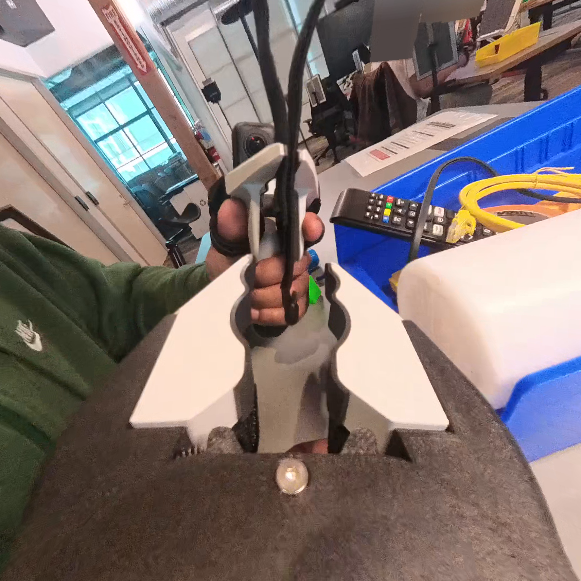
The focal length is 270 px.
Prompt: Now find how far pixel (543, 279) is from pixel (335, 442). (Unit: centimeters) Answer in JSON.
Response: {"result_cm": 15.9}

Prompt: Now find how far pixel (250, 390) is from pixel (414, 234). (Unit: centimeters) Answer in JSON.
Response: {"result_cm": 18.8}

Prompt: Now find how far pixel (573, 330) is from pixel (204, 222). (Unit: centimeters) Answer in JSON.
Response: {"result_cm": 401.0}

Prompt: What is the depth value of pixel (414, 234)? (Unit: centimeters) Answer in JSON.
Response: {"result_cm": 21.4}

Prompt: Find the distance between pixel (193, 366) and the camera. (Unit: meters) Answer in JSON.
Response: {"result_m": 0.075}

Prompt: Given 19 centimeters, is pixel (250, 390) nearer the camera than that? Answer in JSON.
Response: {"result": true}

